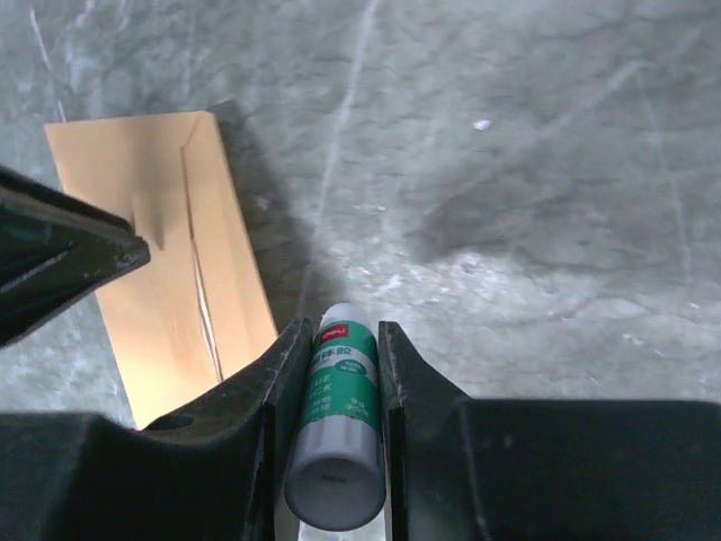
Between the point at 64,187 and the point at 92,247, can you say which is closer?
the point at 92,247

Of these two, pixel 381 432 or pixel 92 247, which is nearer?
pixel 381 432

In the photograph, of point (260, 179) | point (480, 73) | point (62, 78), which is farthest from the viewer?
point (62, 78)

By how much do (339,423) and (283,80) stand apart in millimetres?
137

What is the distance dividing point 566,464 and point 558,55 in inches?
5.60

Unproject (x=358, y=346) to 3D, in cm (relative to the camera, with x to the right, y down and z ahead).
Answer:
(0.0, 2.0, 13.1)

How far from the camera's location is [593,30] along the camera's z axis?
0.136 m

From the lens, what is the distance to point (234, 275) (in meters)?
0.234

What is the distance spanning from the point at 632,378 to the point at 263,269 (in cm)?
15.5

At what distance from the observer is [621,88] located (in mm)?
139

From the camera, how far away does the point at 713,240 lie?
0.467 ft

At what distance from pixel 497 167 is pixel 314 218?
0.253 feet

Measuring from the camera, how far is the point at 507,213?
16.6cm

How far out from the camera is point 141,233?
0.827ft

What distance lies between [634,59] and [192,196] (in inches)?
7.19

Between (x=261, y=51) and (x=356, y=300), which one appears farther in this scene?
(x=356, y=300)

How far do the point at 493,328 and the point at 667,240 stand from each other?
0.065m

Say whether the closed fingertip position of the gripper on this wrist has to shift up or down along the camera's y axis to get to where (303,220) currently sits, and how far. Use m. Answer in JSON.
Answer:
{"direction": "up", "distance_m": 0.039}

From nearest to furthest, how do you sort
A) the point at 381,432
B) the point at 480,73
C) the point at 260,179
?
the point at 381,432, the point at 480,73, the point at 260,179

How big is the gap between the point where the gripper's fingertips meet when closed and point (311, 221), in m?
0.069

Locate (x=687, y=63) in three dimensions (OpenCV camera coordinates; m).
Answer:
(0.089, -0.056, 0.130)

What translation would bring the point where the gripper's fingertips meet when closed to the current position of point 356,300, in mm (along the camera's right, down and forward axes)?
(2, -5, 59)

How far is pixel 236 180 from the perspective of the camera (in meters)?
0.214

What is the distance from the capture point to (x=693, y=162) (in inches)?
5.41

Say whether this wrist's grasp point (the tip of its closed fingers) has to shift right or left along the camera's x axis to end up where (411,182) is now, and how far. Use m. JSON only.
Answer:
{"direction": "right", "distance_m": 0.022}

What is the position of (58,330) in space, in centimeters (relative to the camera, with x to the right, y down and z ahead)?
(-20.2, 4.0, 32.8)

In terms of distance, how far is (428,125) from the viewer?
0.549ft
